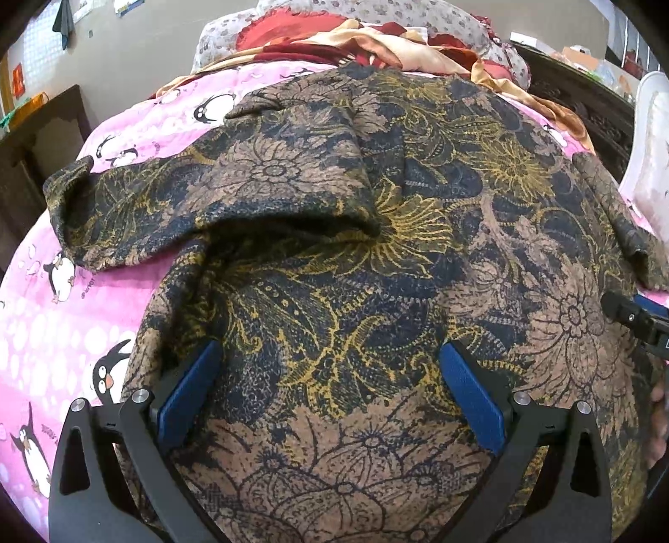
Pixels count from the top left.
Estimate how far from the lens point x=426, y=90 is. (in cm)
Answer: 21.4
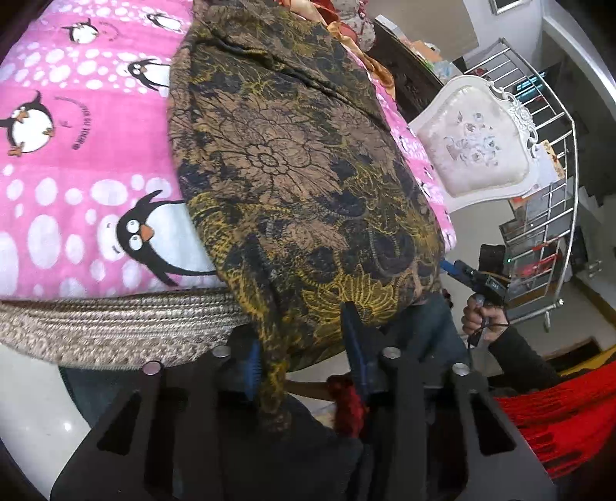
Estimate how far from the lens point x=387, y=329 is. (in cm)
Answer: 30.8
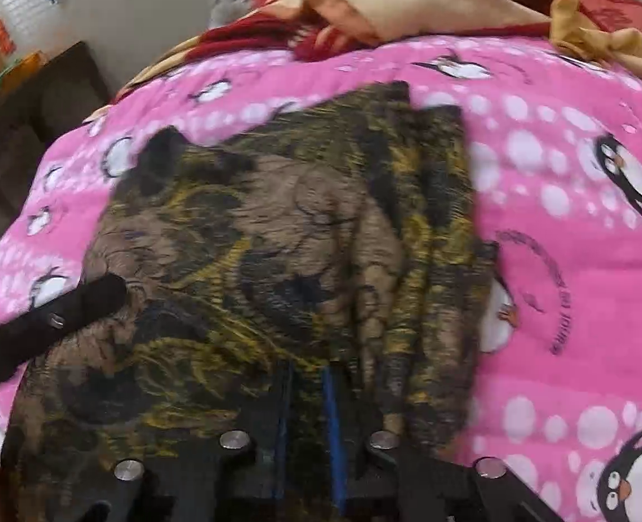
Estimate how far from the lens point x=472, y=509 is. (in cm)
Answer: 5.8
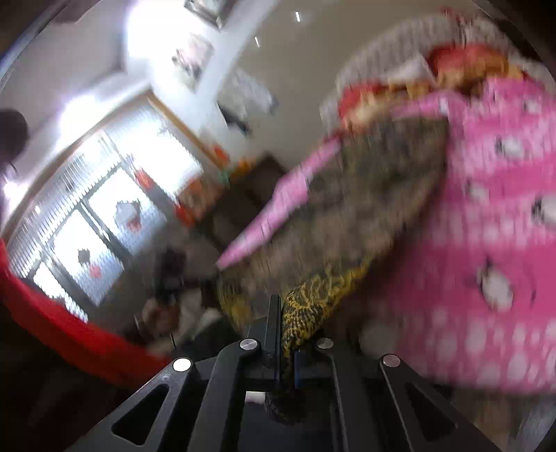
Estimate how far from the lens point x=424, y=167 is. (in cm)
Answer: 25.0
